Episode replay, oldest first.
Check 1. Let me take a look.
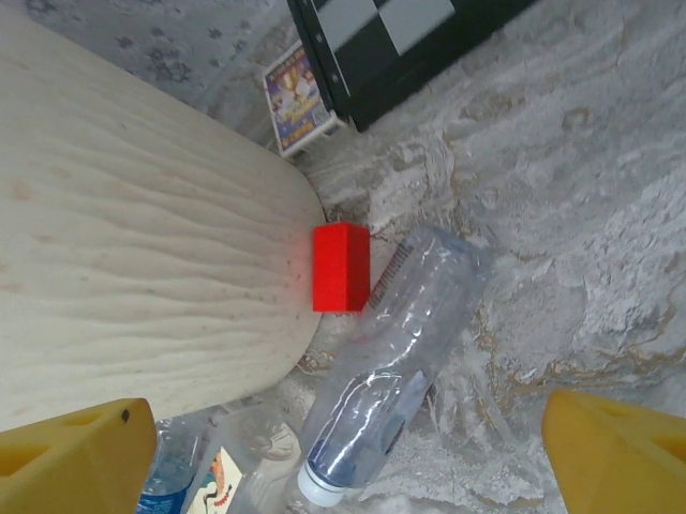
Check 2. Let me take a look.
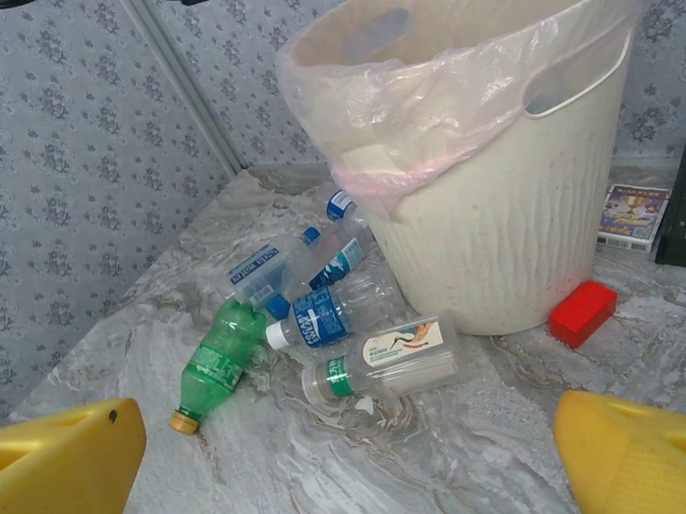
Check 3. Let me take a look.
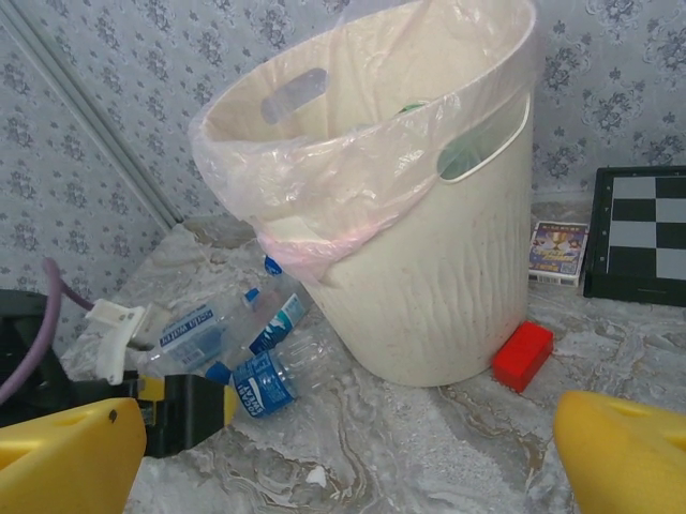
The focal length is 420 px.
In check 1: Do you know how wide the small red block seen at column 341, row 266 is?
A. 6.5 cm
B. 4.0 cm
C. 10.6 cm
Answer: B
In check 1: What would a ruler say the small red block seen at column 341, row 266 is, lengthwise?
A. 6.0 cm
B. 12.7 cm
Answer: A
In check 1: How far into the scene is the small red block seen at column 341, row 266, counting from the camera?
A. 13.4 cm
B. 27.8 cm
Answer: B
